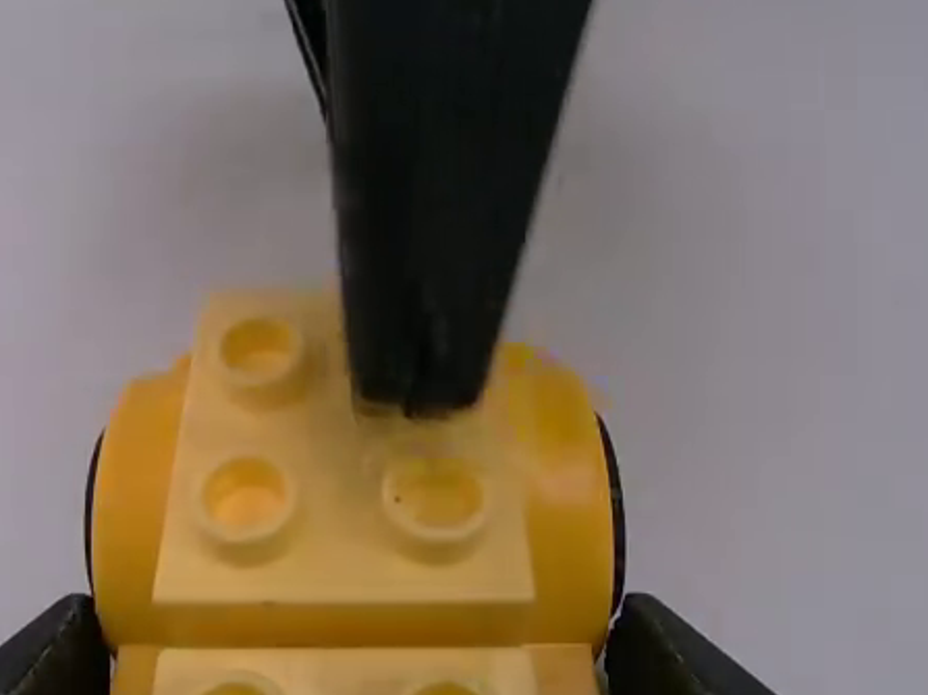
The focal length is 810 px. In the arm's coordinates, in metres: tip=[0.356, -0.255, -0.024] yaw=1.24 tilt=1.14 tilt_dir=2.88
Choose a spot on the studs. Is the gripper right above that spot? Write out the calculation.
Studs: at (248, 501)
Going straight down, the gripper lands at: (347, 644)
Error right in the image ≈ -0.005 m
Error up in the image ≈ 0.003 m
Image right, in the arm's axes = (cos(yaw), sin(yaw)) = (cos(1.24), sin(1.24)) = (0.325, 0.946)
Image up, in the arm's axes = (-sin(yaw), cos(yaw)) = (-0.946, 0.325)
Move = error right * image right + error up * image up = -0.005 * (0.325, 0.946) + 0.003 * (-0.946, 0.325) = (-0.004, -0.004) m
Goal = tip + move = (0.356, -0.255) + (-0.004, -0.004) = (0.352, -0.259) m
Distance to move = sqrt((-0.004)^2 + (-0.004)^2) = 0.006 m
Lined up (within 0.02 m)? 0.006 < 0.02, so yes
